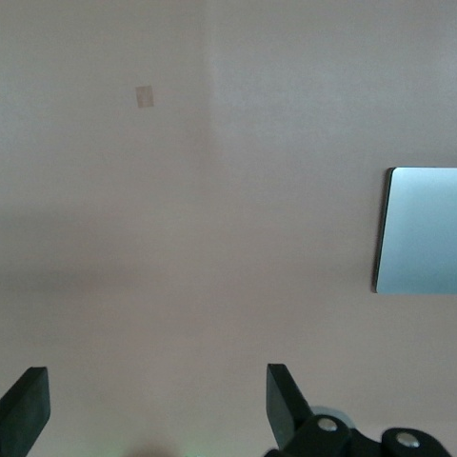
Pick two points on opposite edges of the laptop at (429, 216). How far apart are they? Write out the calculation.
Physical span ≈ 21.1 cm
Edge pixels: (429, 168), (429, 293)
Apparent span = 293 − 168 = 125 px
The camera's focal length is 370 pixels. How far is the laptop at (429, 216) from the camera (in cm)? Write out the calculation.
Distance = focal length × physical span / apparent span = 370 × 21.1 / 125 = 62.5 cm
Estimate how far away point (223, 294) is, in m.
0.613
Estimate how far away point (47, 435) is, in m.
0.665
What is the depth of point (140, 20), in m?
0.516
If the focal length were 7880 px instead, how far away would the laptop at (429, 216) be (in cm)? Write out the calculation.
Distance = focal length × physical span / apparent span = 7880 × 21.1 / 125 = 1330.1 cm
